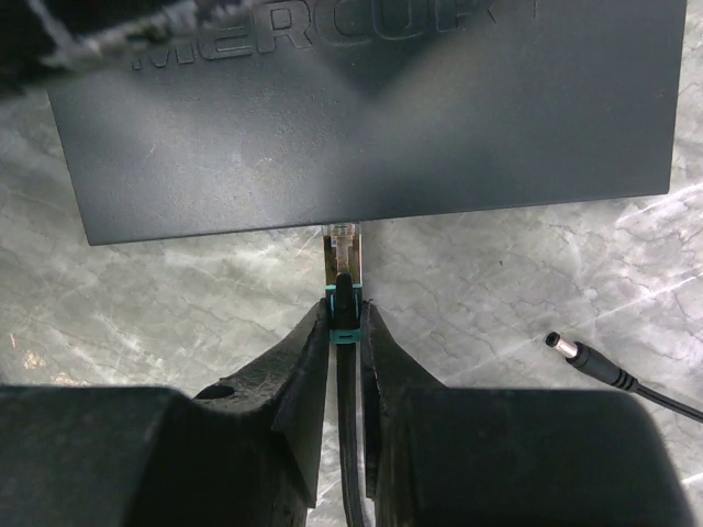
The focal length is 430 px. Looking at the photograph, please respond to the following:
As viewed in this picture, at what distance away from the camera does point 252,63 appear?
10.5 centimetres

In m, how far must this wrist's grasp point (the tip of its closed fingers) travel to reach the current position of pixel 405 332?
0.02

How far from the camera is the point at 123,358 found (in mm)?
163

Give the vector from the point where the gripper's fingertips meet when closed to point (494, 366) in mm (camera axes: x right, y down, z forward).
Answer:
(54, 19, 5)

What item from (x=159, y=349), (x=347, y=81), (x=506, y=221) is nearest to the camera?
(x=347, y=81)

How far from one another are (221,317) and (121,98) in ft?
0.26

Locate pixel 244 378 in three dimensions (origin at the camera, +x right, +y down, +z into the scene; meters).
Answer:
(-0.022, 0.023, 0.083)

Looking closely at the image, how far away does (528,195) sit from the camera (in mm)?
112

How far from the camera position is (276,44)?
0.340 ft

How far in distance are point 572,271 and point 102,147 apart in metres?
0.14

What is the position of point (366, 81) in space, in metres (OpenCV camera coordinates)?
(0.002, -0.044, 0.105)

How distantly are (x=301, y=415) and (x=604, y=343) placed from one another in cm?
11.8

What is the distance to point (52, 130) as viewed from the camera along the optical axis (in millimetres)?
140

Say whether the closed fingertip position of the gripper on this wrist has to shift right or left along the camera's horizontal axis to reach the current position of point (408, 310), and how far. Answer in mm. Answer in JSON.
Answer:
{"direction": "right", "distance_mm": 22}

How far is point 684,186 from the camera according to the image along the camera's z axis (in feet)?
0.44

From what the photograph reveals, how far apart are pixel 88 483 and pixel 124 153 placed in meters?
0.10

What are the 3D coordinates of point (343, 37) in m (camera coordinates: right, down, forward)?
(-0.004, -0.053, 0.103)

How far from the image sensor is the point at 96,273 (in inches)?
6.04

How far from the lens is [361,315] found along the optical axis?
0.436 ft

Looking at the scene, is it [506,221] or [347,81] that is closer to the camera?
[347,81]

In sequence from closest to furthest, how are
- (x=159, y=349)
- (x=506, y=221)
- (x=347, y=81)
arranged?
(x=347, y=81), (x=506, y=221), (x=159, y=349)

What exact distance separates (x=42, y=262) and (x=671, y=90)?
20.0 centimetres

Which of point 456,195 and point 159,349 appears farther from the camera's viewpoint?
point 159,349

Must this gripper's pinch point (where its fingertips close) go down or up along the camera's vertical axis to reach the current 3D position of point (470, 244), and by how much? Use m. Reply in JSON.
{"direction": "up", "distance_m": 0.024}

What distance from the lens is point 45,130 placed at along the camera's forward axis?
0.14 metres

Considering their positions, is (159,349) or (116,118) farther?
(159,349)

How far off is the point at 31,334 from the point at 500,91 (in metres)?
0.18
